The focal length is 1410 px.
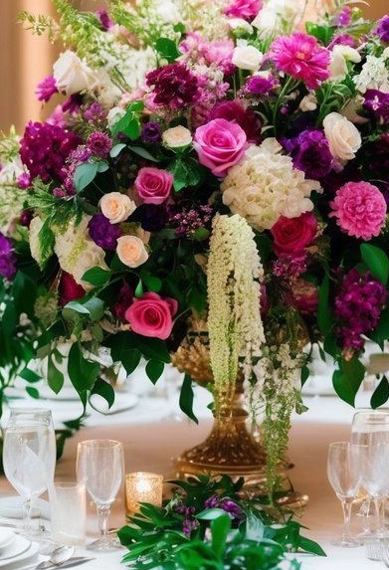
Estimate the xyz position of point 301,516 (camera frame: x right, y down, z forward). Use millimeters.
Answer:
(179, 386, 2358)

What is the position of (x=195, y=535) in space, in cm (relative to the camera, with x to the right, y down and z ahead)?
(0, 37, 210)

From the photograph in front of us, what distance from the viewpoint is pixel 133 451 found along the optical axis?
2803mm

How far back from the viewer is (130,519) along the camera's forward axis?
2178 millimetres

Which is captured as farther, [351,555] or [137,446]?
[137,446]

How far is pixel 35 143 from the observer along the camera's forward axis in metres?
2.31

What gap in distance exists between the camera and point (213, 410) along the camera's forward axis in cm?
255

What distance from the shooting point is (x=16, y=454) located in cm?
214

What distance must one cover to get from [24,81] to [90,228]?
655 cm

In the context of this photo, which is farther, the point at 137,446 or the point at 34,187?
the point at 137,446

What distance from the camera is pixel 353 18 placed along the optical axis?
255 cm

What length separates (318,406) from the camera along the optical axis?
128 inches

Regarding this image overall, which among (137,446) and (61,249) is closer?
(61,249)

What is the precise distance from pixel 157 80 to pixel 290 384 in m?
0.54

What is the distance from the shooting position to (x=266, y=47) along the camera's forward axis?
8.01ft

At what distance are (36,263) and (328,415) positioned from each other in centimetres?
98

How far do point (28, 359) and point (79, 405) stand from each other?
721 mm

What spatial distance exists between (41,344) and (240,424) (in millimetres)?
412

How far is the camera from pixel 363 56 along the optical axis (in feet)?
7.94

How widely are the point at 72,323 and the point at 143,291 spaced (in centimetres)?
15

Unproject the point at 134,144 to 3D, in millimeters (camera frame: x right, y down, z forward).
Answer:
(-97, -228, 2285)
